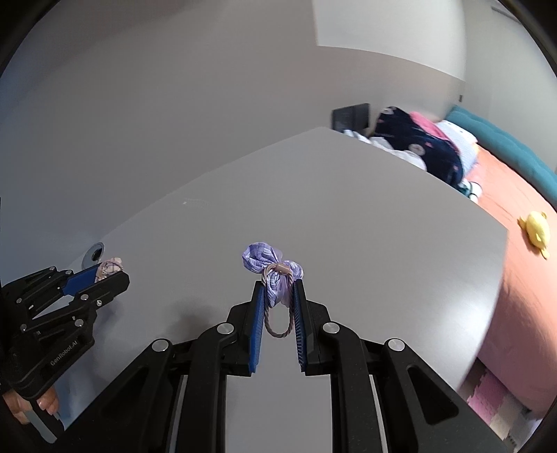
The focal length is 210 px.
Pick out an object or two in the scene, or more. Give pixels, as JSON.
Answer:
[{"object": "purple bow hair tie", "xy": [270, 268]}, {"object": "plaid tie", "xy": [110, 267]}]

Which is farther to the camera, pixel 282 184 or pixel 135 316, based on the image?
pixel 282 184

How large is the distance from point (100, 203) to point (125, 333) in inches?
9.22

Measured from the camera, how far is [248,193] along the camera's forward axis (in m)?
0.33

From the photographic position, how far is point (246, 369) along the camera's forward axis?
0.06 m

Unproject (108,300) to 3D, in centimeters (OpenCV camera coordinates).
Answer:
(-13.4, 5.2, 12.2)

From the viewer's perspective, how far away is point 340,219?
0.27m

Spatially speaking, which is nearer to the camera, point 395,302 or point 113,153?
point 395,302

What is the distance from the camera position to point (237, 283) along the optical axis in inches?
8.83

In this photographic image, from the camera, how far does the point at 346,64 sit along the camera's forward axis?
408mm

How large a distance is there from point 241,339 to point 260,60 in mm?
431

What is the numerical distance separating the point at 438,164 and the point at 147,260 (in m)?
0.66

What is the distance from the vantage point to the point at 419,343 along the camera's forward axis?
154 mm

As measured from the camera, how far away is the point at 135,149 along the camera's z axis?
27.4cm

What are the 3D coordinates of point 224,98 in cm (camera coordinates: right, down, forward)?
(-9.7, -24.2, 31.8)

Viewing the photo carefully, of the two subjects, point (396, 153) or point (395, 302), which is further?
point (396, 153)

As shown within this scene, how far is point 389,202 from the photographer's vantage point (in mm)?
283

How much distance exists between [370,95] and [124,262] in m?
0.76
